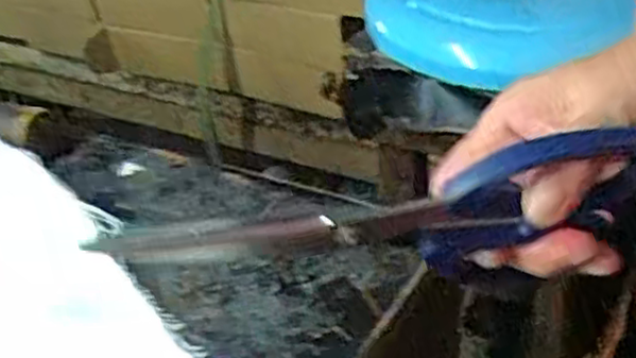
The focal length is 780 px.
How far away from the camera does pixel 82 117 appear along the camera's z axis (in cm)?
136.7

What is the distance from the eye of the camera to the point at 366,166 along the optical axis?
104.9 cm

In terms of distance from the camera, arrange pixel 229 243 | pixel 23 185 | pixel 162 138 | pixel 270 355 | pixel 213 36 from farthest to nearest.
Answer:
pixel 162 138 → pixel 213 36 → pixel 23 185 → pixel 270 355 → pixel 229 243

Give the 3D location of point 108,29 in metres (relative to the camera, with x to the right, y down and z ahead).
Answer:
(-0.298, -0.214, 1.154)

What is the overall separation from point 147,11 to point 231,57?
140mm

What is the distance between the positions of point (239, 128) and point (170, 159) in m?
0.704

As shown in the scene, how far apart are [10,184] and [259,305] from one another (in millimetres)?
161

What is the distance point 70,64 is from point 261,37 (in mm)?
471

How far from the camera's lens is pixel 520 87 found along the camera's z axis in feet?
0.983

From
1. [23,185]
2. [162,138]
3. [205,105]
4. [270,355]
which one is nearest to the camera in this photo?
[270,355]

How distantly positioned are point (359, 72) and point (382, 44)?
1.57 inches

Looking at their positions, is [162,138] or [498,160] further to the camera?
[162,138]

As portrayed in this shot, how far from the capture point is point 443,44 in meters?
0.651

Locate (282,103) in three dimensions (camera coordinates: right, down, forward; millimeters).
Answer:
(-45, -98, 1032)

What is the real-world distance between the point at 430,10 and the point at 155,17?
0.524m

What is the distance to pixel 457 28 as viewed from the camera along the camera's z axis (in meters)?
0.648

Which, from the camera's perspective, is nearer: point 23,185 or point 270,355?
point 270,355

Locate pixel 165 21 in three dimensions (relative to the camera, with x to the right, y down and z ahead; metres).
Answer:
(-0.202, -0.209, 1.066)

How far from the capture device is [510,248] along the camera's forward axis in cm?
28.1

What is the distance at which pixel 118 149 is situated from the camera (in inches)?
17.85

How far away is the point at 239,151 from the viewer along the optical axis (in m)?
1.149

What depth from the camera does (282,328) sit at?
313 mm

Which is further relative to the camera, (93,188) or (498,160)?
(93,188)
